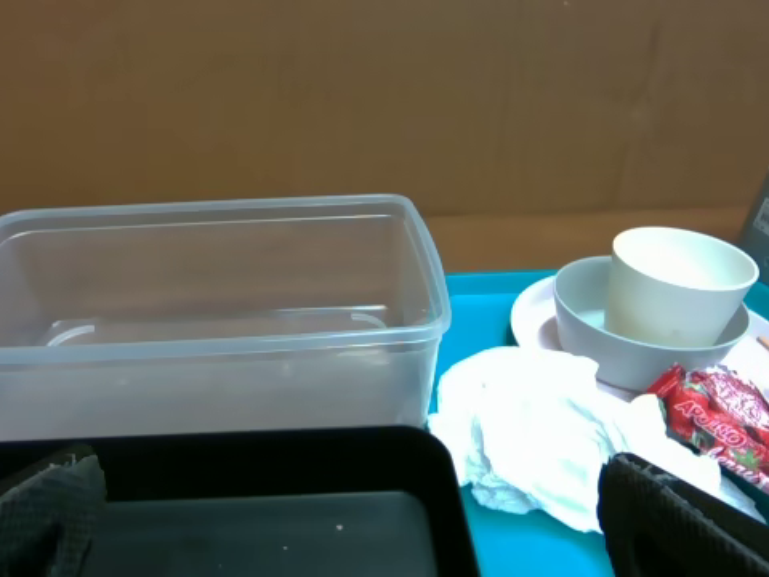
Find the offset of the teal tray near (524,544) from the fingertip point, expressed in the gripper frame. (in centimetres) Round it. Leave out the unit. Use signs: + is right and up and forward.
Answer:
(+8, -15, +10)
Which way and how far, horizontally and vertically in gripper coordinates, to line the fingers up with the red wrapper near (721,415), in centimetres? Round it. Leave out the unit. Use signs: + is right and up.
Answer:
(+19, -11)
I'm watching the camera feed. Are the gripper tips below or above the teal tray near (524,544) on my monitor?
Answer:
above
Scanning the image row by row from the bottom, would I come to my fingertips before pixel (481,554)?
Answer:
no
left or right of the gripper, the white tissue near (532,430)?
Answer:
right
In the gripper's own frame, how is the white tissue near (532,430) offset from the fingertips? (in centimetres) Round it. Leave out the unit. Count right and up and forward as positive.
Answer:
(+9, -11, +14)
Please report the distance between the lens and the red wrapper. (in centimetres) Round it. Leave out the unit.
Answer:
27
